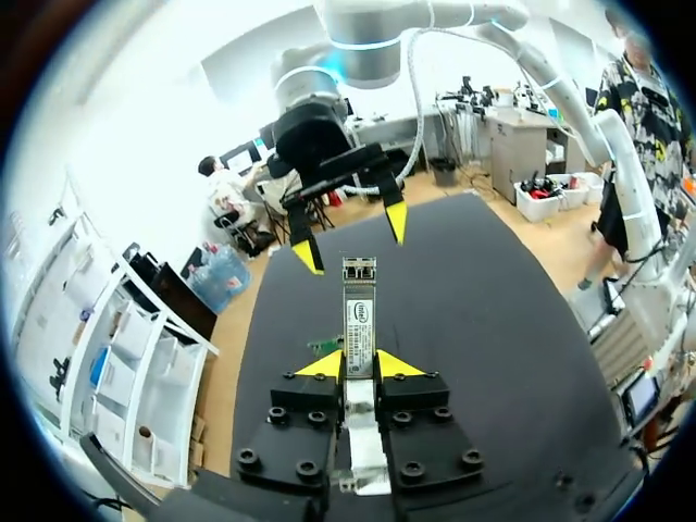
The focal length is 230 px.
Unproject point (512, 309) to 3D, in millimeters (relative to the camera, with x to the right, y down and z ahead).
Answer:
(278, 79, 341)

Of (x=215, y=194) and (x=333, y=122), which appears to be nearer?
(x=333, y=122)

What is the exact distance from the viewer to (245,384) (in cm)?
39.1

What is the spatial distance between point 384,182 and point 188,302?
75.43 inches

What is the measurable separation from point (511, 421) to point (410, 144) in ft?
8.763

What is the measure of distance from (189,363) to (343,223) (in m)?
1.809

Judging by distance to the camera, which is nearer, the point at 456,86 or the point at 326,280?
the point at 326,280

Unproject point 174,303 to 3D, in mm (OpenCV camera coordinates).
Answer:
(-1418, 292, 1321)

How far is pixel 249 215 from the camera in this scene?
6.814 ft

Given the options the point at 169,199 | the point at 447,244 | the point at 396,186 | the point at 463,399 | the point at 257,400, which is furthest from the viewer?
the point at 169,199

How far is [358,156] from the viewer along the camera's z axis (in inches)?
8.79

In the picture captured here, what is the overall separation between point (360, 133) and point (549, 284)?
102.52 inches

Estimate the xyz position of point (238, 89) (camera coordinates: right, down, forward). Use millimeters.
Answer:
(-1557, -2282, 1991)

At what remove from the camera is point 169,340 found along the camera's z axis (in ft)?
3.709

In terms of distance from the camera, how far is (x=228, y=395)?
3.790ft

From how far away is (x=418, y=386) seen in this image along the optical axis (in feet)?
0.248

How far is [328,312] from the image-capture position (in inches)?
18.70

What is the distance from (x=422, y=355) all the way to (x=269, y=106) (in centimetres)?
314.4

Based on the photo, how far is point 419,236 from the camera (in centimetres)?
55.9

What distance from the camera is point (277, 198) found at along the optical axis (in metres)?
1.768

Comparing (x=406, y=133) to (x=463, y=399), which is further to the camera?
(x=406, y=133)

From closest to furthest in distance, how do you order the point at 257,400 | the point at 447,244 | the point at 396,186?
the point at 396,186, the point at 257,400, the point at 447,244

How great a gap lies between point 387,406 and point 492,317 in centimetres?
36.0
